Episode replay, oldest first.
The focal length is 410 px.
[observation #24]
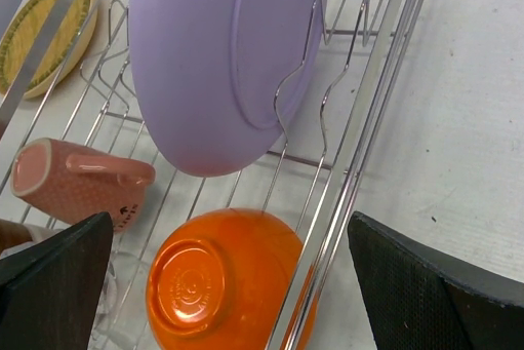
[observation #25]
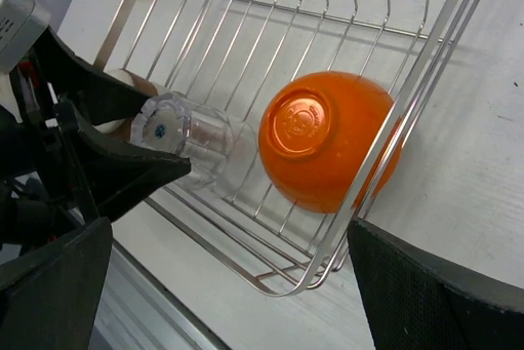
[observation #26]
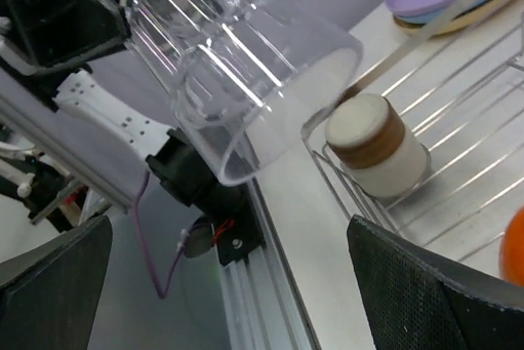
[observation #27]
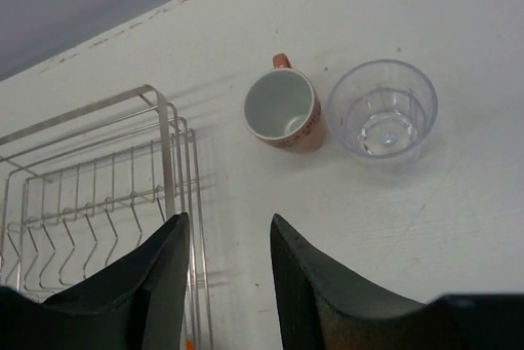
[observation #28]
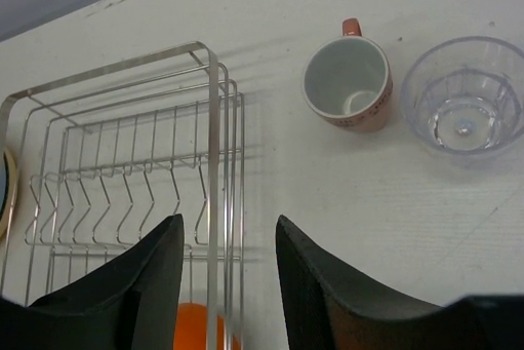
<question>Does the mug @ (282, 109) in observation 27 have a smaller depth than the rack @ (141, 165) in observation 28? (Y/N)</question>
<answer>Y.</answer>
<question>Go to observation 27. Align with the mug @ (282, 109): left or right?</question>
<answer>Right.</answer>
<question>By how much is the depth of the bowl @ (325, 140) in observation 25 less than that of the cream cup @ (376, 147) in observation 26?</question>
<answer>8.3 centimetres.</answer>
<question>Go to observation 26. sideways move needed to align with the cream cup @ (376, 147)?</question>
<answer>13.0 centimetres to the right.</answer>
